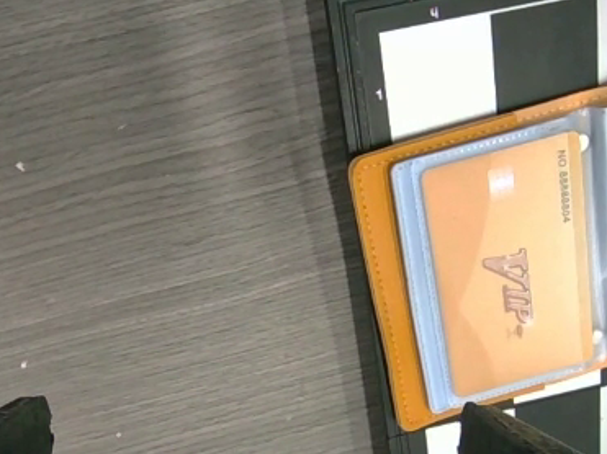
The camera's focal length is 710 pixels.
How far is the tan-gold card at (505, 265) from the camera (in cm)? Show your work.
Actual size ~ 5.4 cm
Edge pixels: (435, 277), (585, 253)
Apparent size = sqrt((585 - 435)**2 + (277 - 253)**2) = 152 px
Distance from the camera = focal length * actual size / apparent size = 710 * 5.4 / 152 = 25.2 cm
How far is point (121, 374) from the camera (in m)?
0.270
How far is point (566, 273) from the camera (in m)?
0.246
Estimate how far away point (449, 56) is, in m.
0.224
